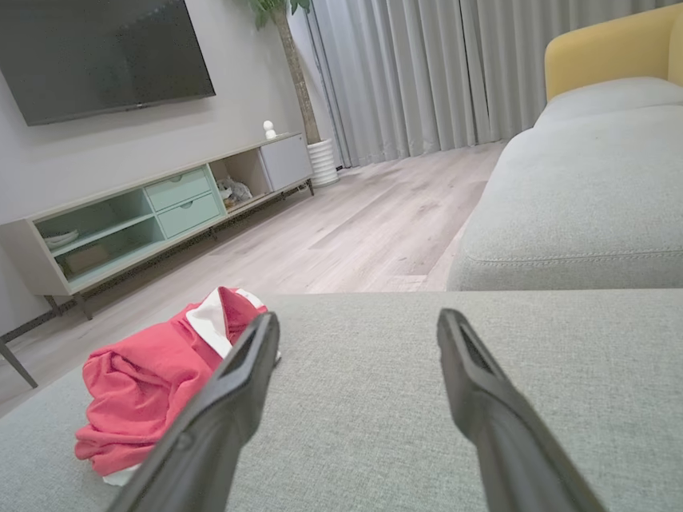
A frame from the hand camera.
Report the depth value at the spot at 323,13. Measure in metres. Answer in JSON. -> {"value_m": 3.68}
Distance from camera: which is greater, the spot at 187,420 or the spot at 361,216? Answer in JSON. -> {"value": "spot at 361,216"}
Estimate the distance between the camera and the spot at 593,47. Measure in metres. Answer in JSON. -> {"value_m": 2.22}
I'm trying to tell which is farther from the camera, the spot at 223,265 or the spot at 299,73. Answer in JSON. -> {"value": "spot at 299,73"}
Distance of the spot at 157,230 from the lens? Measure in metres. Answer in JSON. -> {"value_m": 2.12}
